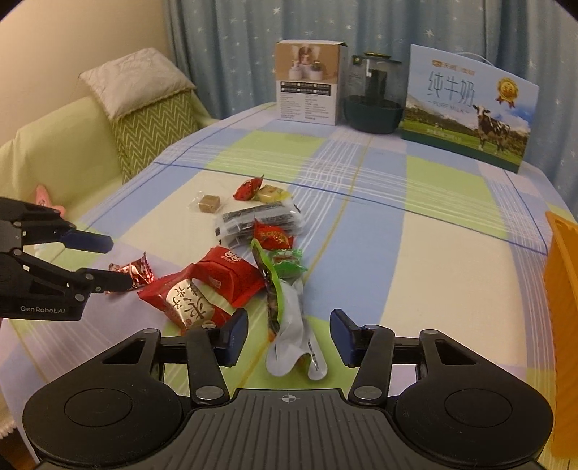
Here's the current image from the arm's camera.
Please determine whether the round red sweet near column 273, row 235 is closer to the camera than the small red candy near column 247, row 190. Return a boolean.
true
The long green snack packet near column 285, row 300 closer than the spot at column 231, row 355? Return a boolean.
false
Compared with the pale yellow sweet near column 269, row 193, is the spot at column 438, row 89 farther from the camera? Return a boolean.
true
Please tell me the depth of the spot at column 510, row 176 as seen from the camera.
0.383 metres
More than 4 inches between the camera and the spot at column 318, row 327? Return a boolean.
true
